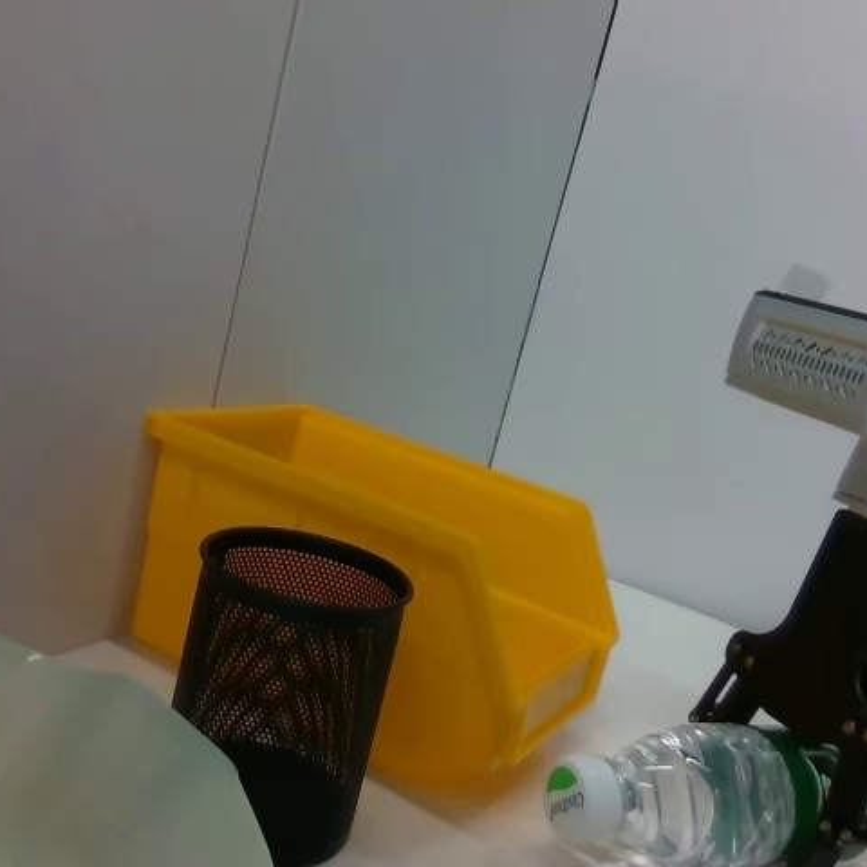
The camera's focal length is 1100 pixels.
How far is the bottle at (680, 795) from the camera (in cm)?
48.6
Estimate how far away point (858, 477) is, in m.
0.464
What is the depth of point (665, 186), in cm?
86.6
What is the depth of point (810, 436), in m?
0.834
